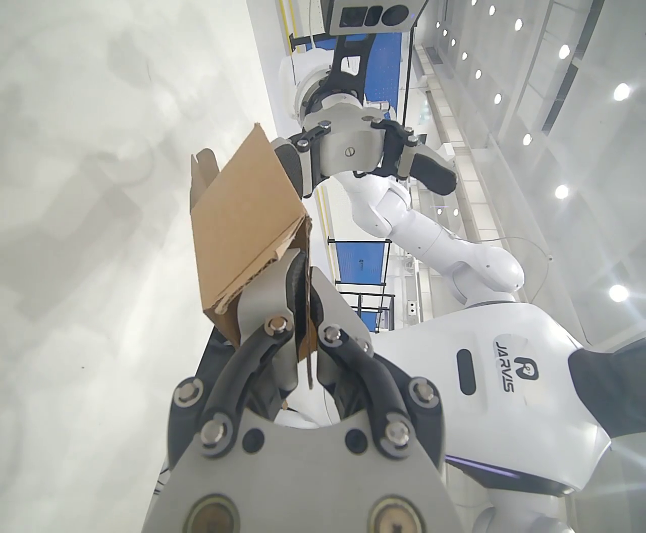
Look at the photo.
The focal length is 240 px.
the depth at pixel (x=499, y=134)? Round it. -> around 168 in
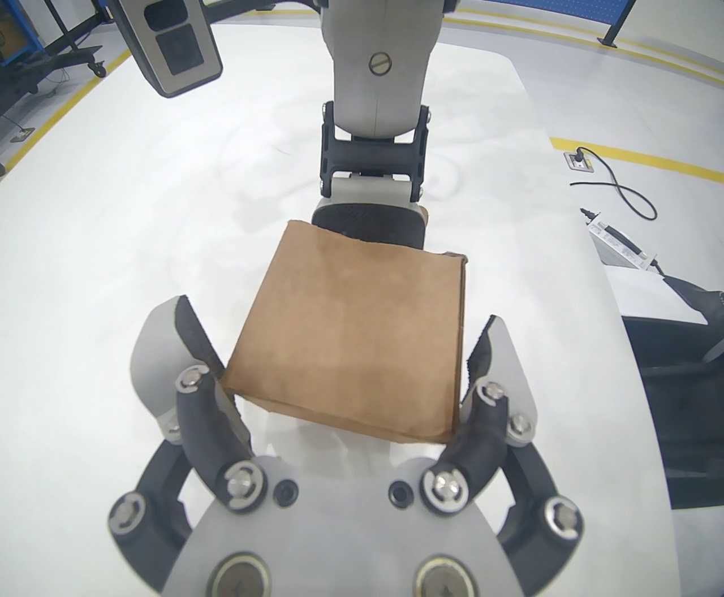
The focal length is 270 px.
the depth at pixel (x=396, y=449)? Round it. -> around 6 in
